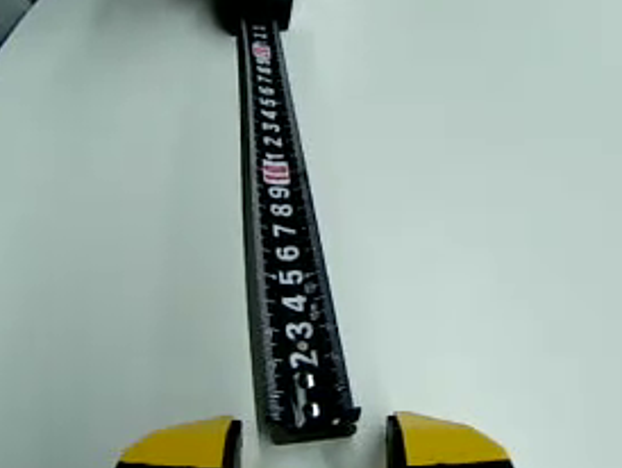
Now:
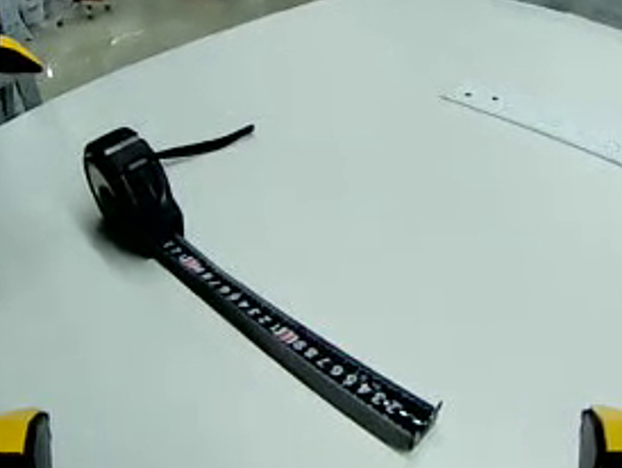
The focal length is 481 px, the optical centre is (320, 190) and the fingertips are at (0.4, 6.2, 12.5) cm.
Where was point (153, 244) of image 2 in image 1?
[241, 20]
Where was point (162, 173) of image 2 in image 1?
out of view
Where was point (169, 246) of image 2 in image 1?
[257, 29]
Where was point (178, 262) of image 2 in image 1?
[250, 46]
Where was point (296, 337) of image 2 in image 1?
[285, 181]
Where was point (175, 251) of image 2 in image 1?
[259, 35]
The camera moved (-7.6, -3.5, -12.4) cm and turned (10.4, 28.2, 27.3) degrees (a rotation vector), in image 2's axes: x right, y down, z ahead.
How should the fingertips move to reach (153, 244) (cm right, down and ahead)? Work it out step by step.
In image 1: (241, 20)
Lens distortion: small
Without the rotation = (241, 20) rotated by (-10.4, -28.2, -27.3) degrees = (-102, 211)
Parallax in x = -102 - 153 = -255 px
Pixels from centre = -102 - 320 = -422 px
Depth = (focal length * move right - pixels from centre * move ahead) / parallax = (481 * (-7.6) - (-422) * (-12.4)) / (-255) = (-3655.6 - 5232.8) / (-255) = -8888.4 / (-255) = 34.9 cm
Right of the camera ≈ -12.7 cm
Down from the camera ≈ 4.1 cm
From the fingertips = (right, down, depth) - fingertips = (-12.7, 4.1, 34.9) - (0.4, 6.2, 12.5) = (-13.1, -2.1, 22.4) cm
Between the fingers? no
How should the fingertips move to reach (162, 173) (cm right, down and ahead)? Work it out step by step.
In image 1: out of view, so can't triangulate
Depth ≈ 34.8 cm
Right of the camera ≈ -11.9 cm
Down from the camera ≈ -1.3 cm
From the fingertips = (right, down, depth) - fingertips = (-11.9, -1.3, 34.8) - (0.4, 6.2, 12.5) = (-12.3, -7.5, 22.3) cm
Between the fingers? no
